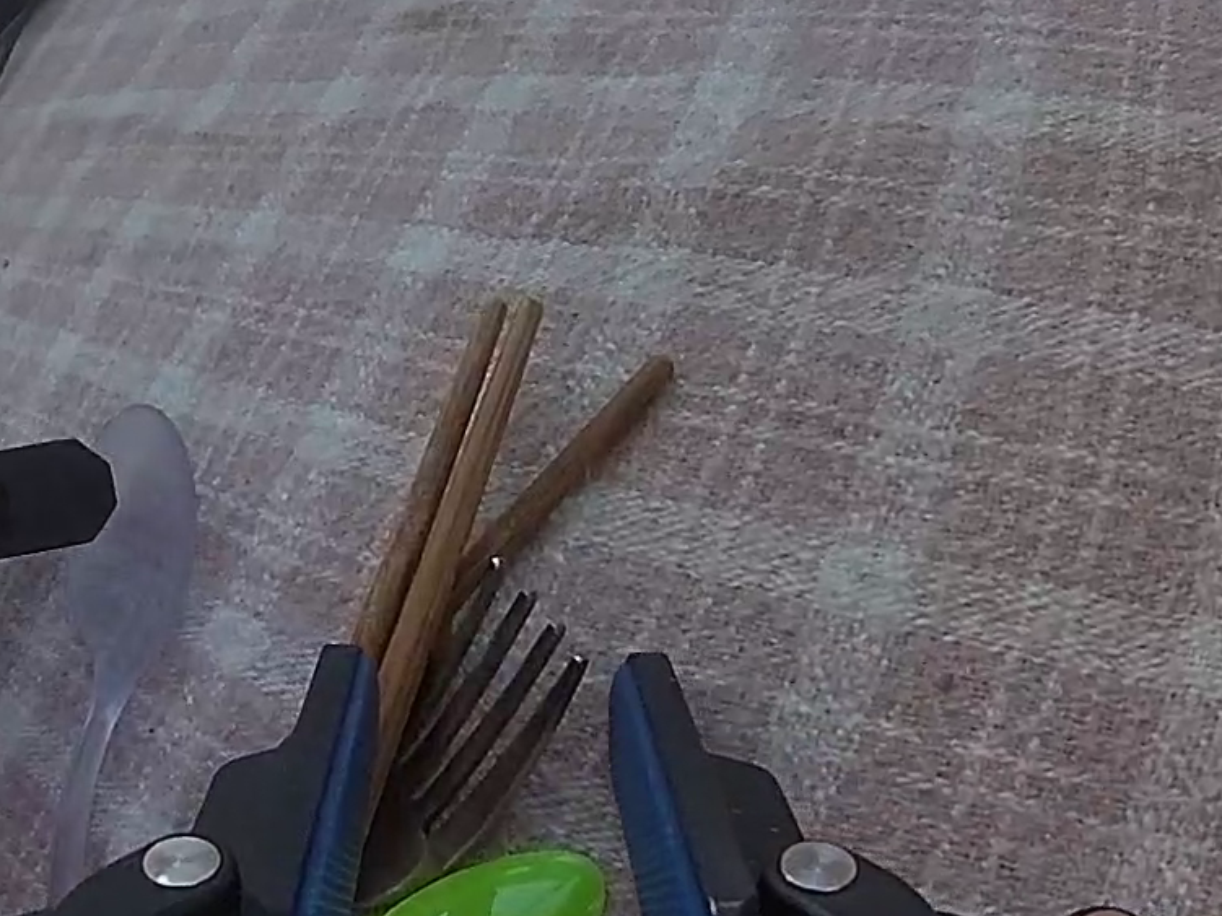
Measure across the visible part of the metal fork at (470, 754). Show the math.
True size: about 1.8 cm
Endpoints: (406, 722), (523, 780)
Size in pixels = sqrt((523 - 406)^2 + (780 - 722)^2) = 131 px
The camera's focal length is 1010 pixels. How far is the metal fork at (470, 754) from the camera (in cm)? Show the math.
Depth = focal length * true size / size in pixels = 1010 * 1.8 / 131 = 13.9 cm
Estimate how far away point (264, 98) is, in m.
0.242
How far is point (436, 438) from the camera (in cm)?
15.2
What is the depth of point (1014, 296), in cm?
12.6
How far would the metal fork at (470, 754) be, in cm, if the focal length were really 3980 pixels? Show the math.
Depth = focal length * true size / size in pixels = 3980 * 1.8 / 131 = 54.7 cm
